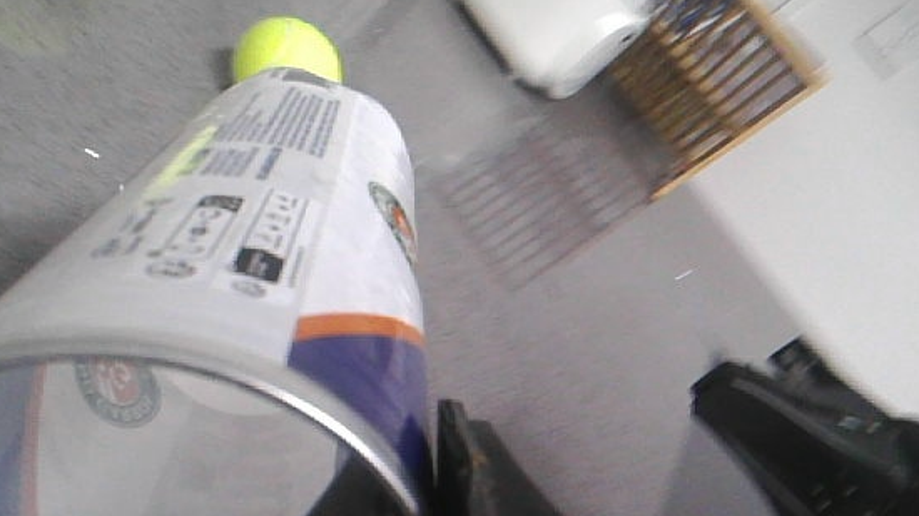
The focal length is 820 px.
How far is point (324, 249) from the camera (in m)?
0.130
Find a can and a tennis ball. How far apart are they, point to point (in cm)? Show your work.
Can: at (161, 461), depth ≈ 15.9 cm
Tennis ball: at (279, 40), depth ≈ 48.1 cm
Offset across the image ≈ 18.3 cm
Depth offset = 48.1 - 15.9 = 32.2 cm
Total distance = sqrt(offset across the image^2 + depth offset^2) = sqrt(18.3^2 + 32.2^2) = 37.0 cm
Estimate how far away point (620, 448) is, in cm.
61.7
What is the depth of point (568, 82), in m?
0.955
